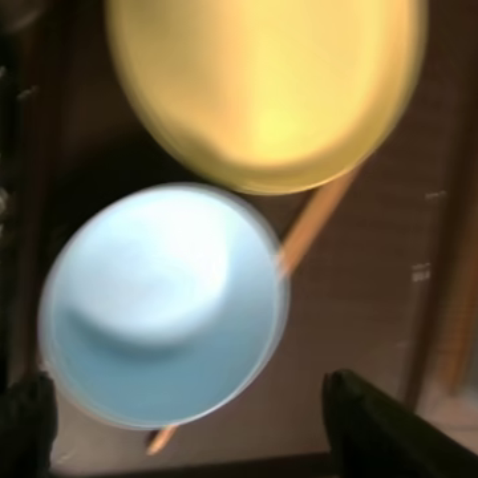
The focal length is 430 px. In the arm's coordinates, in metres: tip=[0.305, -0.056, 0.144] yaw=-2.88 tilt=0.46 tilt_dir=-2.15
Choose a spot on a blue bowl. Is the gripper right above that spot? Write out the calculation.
Blue bowl: at (163, 307)
Going straight down, the gripper lands at: (90, 260)
Error right in the image ≈ 0.042 m
Error up in the image ≈ -0.030 m
Image right, in the arm's axes = (cos(yaw), sin(yaw)) = (cos(-2.88), sin(-2.88)) = (-0.966, -0.259)
Image up, in the arm's axes = (-sin(yaw), cos(yaw)) = (0.259, -0.966)
Move = error right × image right + error up × image up = 0.042 × (-0.966, -0.259) + (-0.030) × (0.259, -0.966) = (-0.048, 0.018) m
Target = tip + move = (0.305, -0.056) + (-0.048, 0.018) = (0.257, -0.038) m
Length of the move = √((-0.048)² + 0.018²) = 0.051 m
Lined up (within 0.02 m)? 0.051 ≥ 0.02, so no
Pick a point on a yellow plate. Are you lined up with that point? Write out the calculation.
Yellow plate: at (267, 81)
Going straight down, the gripper lands at: (90, 260)
Error right in the image ≈ 0.105 m
Error up in the image ≈ 0.101 m
Image right, in the arm's axes = (cos(yaw), sin(yaw)) = (cos(-2.88), sin(-2.88)) = (-0.966, -0.259)
Image up, in the arm's axes = (-sin(yaw), cos(yaw)) = (0.259, -0.966)
Move = error right × image right + error up × image up = 0.105 × (-0.966, -0.259) + 0.101 × (0.259, -0.966) = (-0.075, -0.125) m
Target = tip + move = (0.305, -0.056) + (-0.075, -0.125) = (0.230, -0.181) m
Length of the move = √((-0.075)² + (-0.125)²) = 0.146 m
Lined up (within 0.02 m)? 0.146 ≥ 0.02, so no
